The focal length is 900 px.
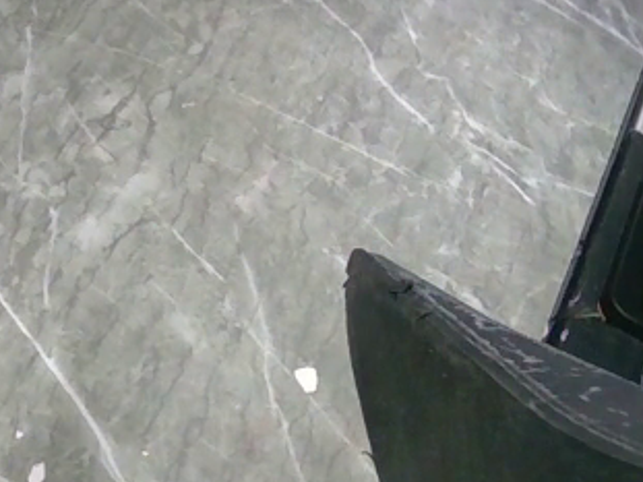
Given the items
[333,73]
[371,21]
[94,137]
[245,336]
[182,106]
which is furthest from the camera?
[371,21]

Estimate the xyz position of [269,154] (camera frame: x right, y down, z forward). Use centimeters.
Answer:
(-2.4, -3.9, 40.3)

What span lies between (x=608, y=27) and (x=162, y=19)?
0.815ft

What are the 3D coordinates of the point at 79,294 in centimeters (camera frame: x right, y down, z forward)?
(-9.3, 2.1, 33.7)

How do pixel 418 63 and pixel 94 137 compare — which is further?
pixel 418 63

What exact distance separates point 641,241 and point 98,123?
0.790 ft

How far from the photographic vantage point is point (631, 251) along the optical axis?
0.42 metres

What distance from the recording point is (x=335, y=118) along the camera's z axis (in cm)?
42.6

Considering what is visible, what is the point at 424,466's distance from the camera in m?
0.12

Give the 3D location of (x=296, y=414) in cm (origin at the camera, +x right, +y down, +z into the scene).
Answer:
(-1.1, 6.3, 33.9)

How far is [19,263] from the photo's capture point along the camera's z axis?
33.6cm

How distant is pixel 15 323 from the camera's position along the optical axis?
1.057 ft

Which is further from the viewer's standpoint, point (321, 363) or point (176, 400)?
point (321, 363)

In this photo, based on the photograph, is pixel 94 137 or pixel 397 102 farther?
pixel 397 102

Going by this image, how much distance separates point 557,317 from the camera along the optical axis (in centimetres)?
40.3

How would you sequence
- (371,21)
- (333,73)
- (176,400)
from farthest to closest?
1. (371,21)
2. (333,73)
3. (176,400)

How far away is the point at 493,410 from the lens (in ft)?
0.32

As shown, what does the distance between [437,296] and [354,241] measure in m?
0.27

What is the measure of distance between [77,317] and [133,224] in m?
0.05

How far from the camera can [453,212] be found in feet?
1.36

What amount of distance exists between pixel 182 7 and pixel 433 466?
14.31 inches

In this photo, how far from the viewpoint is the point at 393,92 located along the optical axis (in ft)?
1.47

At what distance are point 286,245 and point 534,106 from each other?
0.16m
